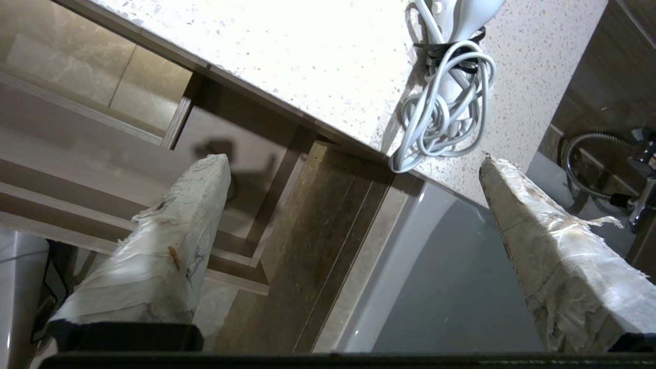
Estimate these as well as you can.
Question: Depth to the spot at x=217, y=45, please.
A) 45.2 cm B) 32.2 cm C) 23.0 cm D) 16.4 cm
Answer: C) 23.0 cm

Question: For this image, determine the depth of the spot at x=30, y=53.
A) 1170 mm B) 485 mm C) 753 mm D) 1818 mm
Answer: C) 753 mm

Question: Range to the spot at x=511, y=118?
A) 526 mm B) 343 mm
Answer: B) 343 mm

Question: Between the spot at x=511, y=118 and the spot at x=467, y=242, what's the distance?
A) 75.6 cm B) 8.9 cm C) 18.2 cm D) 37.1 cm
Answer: A) 75.6 cm

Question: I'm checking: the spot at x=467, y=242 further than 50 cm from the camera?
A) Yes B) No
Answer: A) Yes

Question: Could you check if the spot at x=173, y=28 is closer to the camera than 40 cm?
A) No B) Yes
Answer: B) Yes

